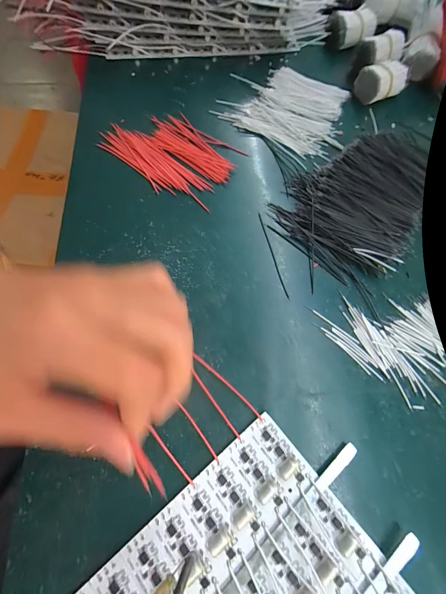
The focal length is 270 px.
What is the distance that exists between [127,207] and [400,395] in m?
0.256

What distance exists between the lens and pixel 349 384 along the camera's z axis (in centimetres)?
18.9

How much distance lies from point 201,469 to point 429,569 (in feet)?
0.451

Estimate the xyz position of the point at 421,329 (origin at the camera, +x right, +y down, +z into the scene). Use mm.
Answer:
(151, 25, 206)

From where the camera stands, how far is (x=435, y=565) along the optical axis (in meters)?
0.153

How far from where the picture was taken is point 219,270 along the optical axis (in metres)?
0.217

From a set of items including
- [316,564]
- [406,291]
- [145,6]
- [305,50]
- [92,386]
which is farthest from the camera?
[305,50]

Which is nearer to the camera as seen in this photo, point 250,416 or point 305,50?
point 250,416

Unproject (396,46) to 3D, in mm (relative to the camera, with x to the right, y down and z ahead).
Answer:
(192, -277, 300)

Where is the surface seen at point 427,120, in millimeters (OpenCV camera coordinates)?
(230, -198, 304)

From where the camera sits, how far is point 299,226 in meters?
0.235

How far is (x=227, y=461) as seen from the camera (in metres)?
0.165

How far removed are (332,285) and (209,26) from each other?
32.1cm

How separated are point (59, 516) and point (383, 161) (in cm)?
35.8

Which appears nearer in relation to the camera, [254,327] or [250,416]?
[250,416]

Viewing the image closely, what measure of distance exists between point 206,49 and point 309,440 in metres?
0.426

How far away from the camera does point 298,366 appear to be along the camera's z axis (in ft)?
0.627

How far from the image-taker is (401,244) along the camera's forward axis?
227 mm

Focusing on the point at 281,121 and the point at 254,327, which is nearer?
the point at 254,327

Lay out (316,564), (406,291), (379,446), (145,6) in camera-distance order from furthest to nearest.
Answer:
1. (145,6)
2. (406,291)
3. (379,446)
4. (316,564)

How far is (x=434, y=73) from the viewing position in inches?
12.32

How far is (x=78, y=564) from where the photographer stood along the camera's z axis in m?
0.144

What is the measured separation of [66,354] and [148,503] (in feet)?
0.379
